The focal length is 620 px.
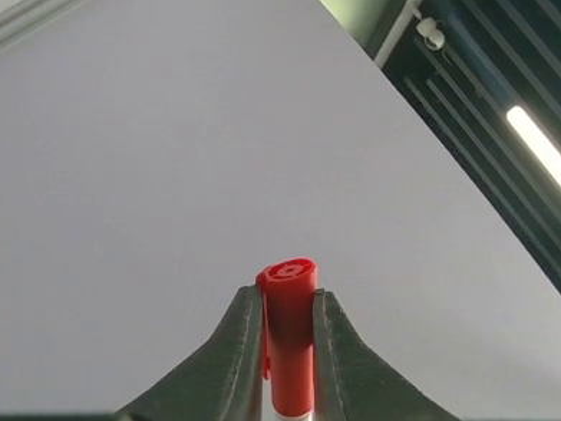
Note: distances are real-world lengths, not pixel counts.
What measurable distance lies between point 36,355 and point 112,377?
0.340 ft

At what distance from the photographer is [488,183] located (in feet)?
10.163

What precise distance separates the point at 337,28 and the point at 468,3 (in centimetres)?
168.4

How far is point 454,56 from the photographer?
2.724 metres

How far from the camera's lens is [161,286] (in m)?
0.860

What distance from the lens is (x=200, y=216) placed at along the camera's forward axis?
888 mm

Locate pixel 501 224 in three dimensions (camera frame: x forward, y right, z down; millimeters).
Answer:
(928, 338, 22)

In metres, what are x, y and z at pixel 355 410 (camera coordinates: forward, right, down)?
(0.076, 0.009, 0.025)

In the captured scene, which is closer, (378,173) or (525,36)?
(378,173)

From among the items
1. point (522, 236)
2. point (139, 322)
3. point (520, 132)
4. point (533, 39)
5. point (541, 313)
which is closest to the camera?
point (139, 322)

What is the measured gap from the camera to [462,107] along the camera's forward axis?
2.894 meters

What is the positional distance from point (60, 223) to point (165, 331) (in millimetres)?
209

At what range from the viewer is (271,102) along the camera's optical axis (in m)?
0.937

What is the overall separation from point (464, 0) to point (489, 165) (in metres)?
0.875

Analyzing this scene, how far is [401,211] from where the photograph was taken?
0.921 meters

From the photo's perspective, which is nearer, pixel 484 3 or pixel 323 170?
pixel 323 170

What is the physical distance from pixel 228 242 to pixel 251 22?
1.136 feet

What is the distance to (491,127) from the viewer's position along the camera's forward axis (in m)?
2.807

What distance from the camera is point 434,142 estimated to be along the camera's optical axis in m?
0.947

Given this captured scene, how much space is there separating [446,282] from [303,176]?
10.40 inches

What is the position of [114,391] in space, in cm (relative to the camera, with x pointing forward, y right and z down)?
(82.2, -22.1, 24.1)

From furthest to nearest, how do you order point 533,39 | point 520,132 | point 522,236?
point 522,236
point 520,132
point 533,39

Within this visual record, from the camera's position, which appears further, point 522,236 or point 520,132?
point 522,236
